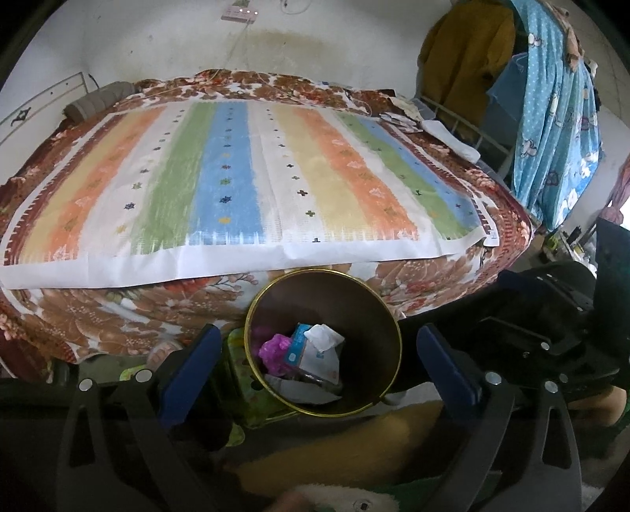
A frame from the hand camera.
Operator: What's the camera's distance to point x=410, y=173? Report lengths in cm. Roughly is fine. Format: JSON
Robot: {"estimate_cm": 68}
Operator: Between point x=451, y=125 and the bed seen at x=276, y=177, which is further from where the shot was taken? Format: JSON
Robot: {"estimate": "point x=451, y=125"}
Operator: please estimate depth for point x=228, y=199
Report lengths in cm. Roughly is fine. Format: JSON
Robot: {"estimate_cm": 40}
